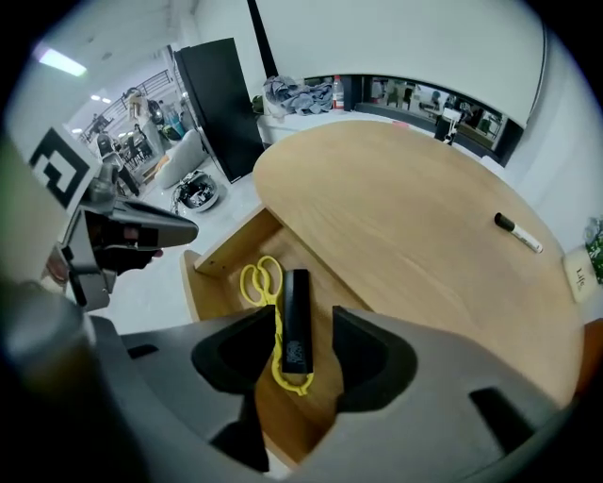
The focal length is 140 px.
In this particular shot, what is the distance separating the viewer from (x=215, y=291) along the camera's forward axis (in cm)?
22.1

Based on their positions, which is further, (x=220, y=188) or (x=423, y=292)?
(x=220, y=188)

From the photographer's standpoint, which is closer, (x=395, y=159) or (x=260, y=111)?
(x=395, y=159)

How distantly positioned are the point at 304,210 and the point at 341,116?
2.833 ft

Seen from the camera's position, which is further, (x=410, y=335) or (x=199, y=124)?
(x=199, y=124)

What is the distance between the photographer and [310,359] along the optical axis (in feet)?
0.52

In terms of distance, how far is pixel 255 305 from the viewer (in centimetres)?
22.3

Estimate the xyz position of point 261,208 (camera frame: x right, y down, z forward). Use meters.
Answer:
(-0.073, -0.052, 0.242)

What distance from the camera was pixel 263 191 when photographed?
193 millimetres

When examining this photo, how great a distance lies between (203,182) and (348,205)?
4.335 ft

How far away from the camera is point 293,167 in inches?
8.62

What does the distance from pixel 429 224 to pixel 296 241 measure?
207 millimetres

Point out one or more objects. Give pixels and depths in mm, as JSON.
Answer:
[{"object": "black bar", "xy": [298, 322], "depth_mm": 184}, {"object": "scissors", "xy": [261, 283], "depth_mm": 243}]

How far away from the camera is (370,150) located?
22.9 centimetres

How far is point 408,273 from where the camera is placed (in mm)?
104

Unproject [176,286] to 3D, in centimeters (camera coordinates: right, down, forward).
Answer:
(-70.6, 27.4, 61.7)

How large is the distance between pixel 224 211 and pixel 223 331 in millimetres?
997

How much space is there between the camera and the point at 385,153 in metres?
0.22
